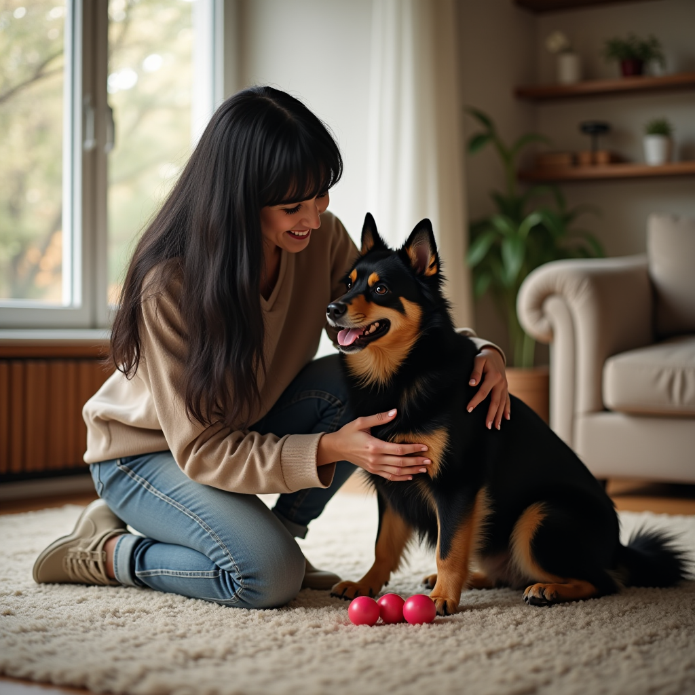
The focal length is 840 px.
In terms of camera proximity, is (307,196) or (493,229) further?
(493,229)

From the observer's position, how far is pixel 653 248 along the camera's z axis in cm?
383

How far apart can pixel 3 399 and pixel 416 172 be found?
84.6 inches

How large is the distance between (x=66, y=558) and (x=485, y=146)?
3.74m

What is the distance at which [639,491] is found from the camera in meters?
3.43

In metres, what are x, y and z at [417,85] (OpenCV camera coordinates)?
(0.34, -1.28, 4.08)

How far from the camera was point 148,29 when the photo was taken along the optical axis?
3.89 metres

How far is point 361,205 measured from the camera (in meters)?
4.22

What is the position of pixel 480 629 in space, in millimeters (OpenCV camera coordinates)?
(247, 522, 1552)

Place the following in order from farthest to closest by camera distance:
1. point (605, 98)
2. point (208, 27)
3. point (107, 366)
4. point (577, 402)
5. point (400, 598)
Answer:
point (605, 98), point (208, 27), point (577, 402), point (107, 366), point (400, 598)

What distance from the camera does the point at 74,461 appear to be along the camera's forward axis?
3.41 meters

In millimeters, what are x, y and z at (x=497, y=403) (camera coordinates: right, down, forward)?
(310, 116, 1734)

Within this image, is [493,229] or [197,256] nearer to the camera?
[197,256]

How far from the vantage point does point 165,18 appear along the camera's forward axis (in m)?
4.01

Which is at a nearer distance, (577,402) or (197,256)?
(197,256)

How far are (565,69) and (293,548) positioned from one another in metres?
4.13

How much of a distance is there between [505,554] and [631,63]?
152 inches

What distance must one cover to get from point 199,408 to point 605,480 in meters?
2.07

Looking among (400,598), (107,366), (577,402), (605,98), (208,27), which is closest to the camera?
(400,598)

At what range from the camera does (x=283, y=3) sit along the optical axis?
171 inches

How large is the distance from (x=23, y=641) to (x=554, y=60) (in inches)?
188

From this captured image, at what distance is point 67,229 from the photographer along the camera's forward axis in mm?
3602

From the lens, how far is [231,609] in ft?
5.63
